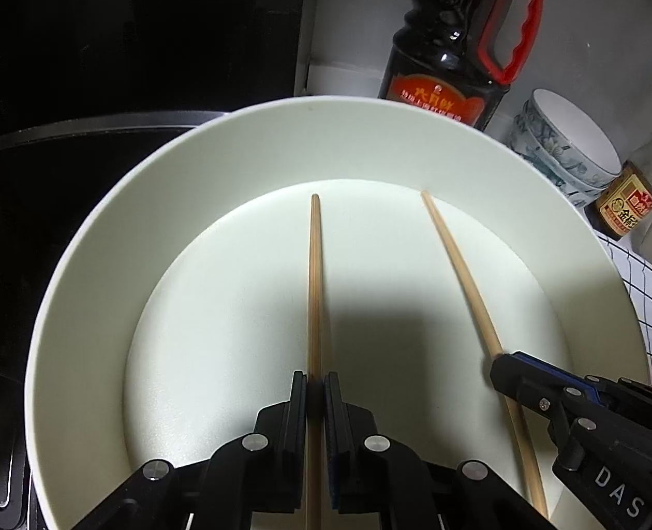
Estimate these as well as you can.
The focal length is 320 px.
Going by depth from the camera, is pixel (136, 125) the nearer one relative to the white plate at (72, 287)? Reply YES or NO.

NO.

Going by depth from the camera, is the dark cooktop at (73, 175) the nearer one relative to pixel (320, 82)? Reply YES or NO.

YES.

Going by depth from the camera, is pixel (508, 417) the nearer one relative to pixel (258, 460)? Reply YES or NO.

NO.

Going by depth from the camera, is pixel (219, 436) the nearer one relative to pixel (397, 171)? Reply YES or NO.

YES.

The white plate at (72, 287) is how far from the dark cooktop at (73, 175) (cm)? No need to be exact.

21

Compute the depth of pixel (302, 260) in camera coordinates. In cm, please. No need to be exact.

17

